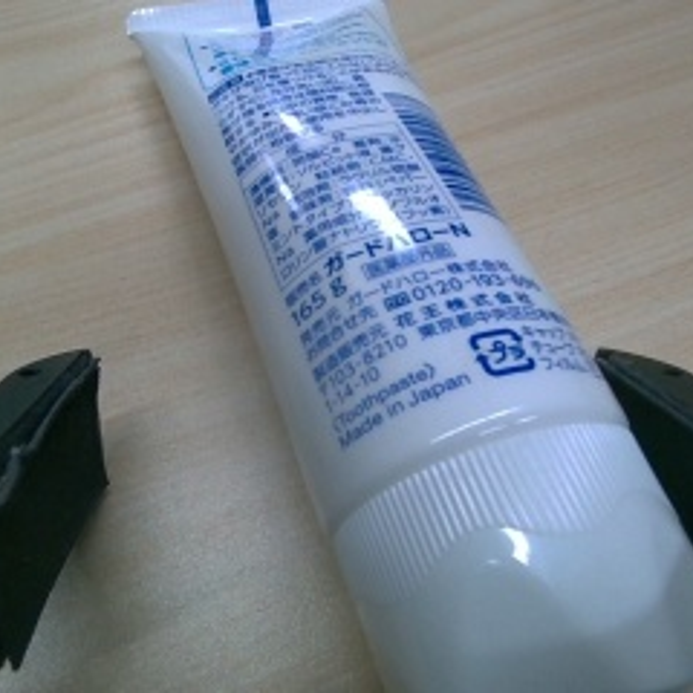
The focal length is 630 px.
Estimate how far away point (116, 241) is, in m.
0.127
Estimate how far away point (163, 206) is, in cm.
13.1
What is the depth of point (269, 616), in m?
0.095
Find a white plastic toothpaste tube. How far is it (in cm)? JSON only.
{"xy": [529, 578], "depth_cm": 6.1}
